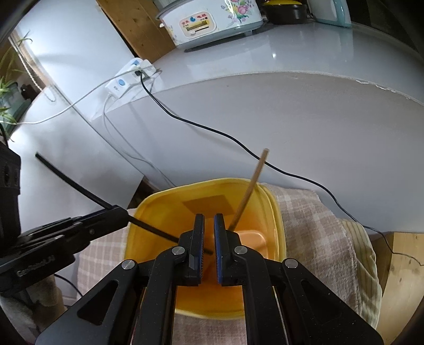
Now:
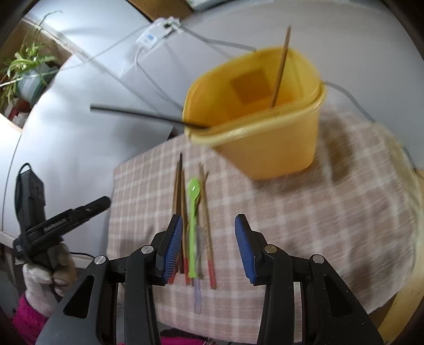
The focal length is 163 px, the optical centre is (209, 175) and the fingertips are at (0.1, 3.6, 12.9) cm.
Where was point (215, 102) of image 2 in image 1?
[168, 215]
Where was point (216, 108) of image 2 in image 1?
[170, 220]
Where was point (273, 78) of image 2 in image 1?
[237, 204]
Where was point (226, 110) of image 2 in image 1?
[180, 223]
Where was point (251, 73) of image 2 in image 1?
[210, 198]
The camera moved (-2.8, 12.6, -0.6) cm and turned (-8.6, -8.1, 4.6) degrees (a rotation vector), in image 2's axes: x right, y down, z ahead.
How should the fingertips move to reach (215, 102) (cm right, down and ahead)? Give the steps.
Same point in image 1: (168, 215)
Lens distortion: too large to triangulate
Estimated depth ≈ 19.8 cm
Right of the camera ≈ 0.8 cm
Down from the camera ≈ -9.6 cm
From the fingertips = (right, down, depth) - fingertips = (0.8, -9.6, 19.8) - (0.1, 3.6, 12.9) = (0.7, -13.2, 6.9) cm
Between the fingers? no
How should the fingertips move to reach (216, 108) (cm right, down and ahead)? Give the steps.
Same point in image 1: (170, 220)
Lens distortion: too large to triangulate
Estimated depth ≈ 20.2 cm
Right of the camera ≈ 1.0 cm
Down from the camera ≈ -8.9 cm
From the fingertips = (right, down, depth) - fingertips = (1.0, -8.9, 20.2) - (0.1, 3.6, 12.9) = (0.9, -12.5, 7.3) cm
Between the fingers? no
